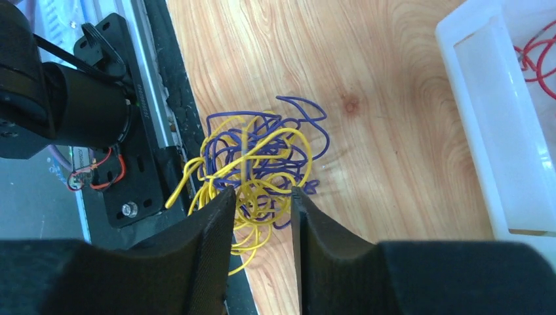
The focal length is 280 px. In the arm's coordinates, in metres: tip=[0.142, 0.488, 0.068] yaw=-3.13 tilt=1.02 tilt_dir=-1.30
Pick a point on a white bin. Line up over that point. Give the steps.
White bin: at (506, 107)
Spot straight below the gripper: (282, 191)
Offset right in the image ~ 0.109 m
Offset up in the image ~ 0.038 m
Image right, in the arm's axes = (cos(yaw), sin(yaw)) = (cos(-3.13), sin(-3.13)) = (-1.000, -0.012)
Image up, in the arm's axes = (-sin(yaw), cos(yaw)) = (0.012, -1.000)
Move = offset right * image right + offset up * image up = 0.109 * (-1.000, -0.012) + 0.038 * (0.012, -1.000) = (-0.109, -0.039) m
Goal = tip + move = (0.142, 0.488) + (-0.109, -0.039) = (0.033, 0.449) m
Distance to move = sqrt((-0.109)**2 + (-0.039)**2) = 0.116 m
Lined up already (within 0.02 m)? 0.116 >= 0.02, so no
